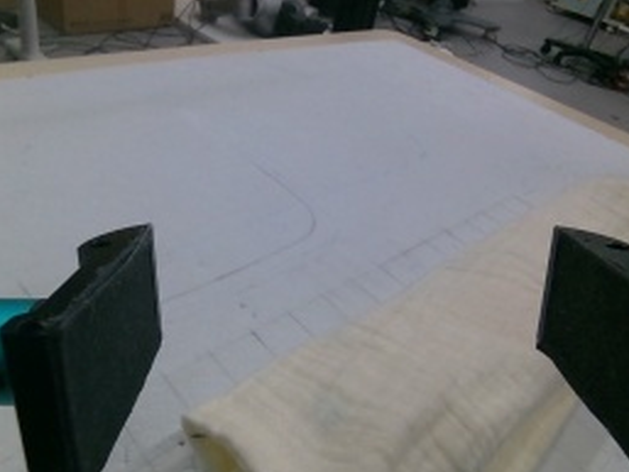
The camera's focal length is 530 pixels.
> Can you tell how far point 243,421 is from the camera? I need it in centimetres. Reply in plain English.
Measured from the camera, point 243,421 is 14.7 centimetres away.
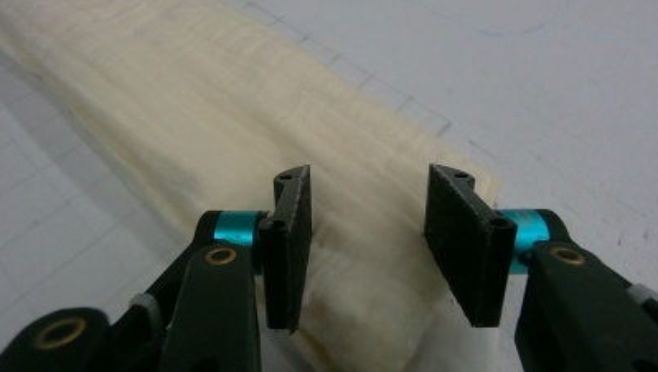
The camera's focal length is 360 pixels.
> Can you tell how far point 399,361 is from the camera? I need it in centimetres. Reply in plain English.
Measured from the camera, point 399,361 is 8.7 centimetres away.
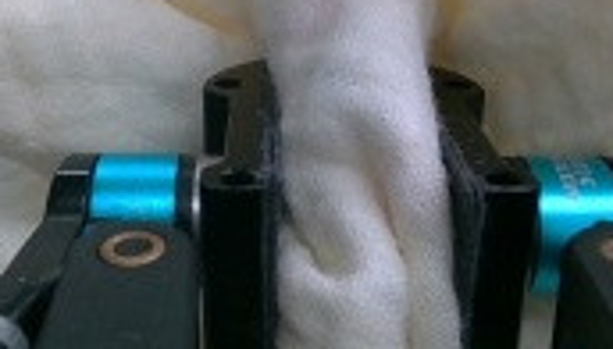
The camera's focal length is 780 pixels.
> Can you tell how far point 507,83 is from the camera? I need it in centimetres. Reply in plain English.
Measured from the camera, point 507,83 is 11.4 centimetres away.
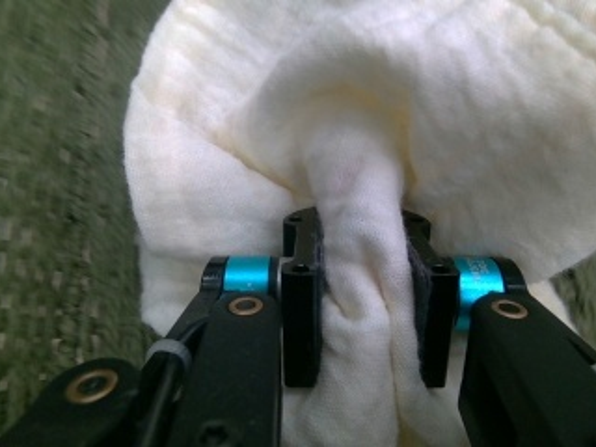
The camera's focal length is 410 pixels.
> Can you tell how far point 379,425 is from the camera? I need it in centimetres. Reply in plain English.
Measured from the camera, point 379,425 is 8.0 centimetres away.
